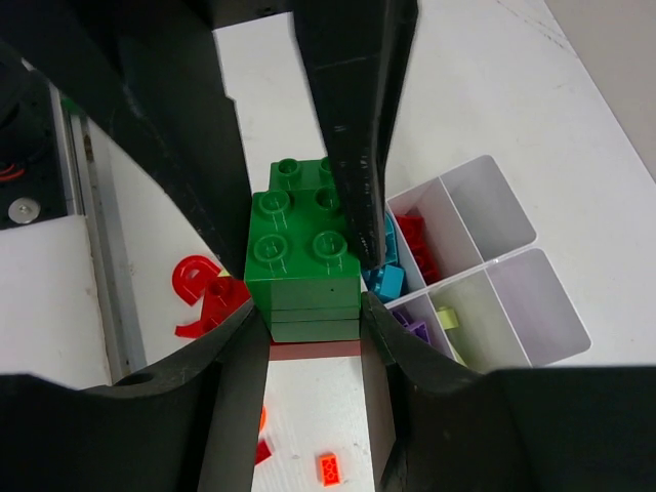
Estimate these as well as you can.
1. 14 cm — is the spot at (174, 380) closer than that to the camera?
yes
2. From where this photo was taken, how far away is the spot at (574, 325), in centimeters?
33.6 cm
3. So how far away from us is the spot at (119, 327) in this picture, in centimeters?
40.7 cm
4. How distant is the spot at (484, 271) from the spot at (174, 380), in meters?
0.328 m
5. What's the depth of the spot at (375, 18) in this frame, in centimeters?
6.9 cm
